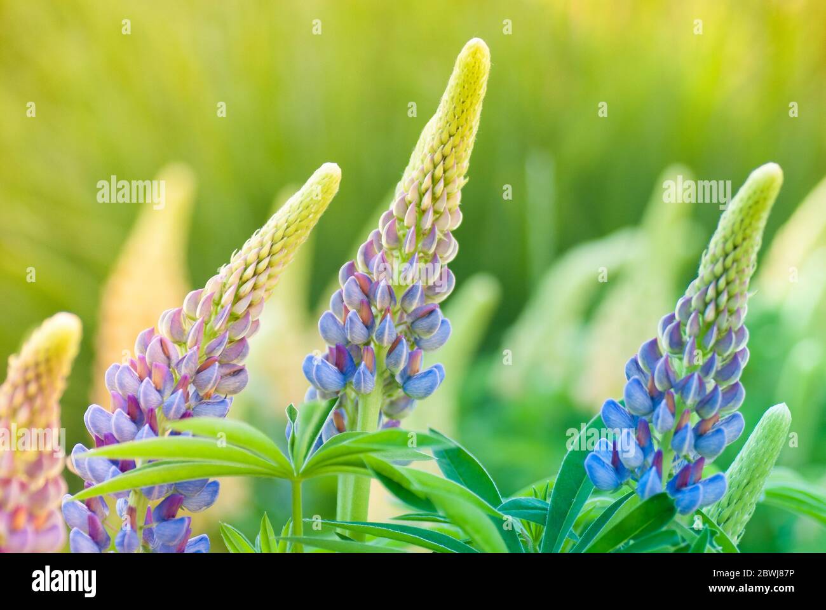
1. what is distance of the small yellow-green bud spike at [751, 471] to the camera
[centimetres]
The camera sees the small yellow-green bud spike at [751, 471] at a depth of 45.1 centimetres.
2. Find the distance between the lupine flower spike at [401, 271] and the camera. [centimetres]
The camera sees the lupine flower spike at [401, 271] at a depth of 46.3 centimetres.
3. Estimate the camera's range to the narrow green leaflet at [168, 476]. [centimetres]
The camera is separated from the narrow green leaflet at [168, 476] by 42.5 centimetres.
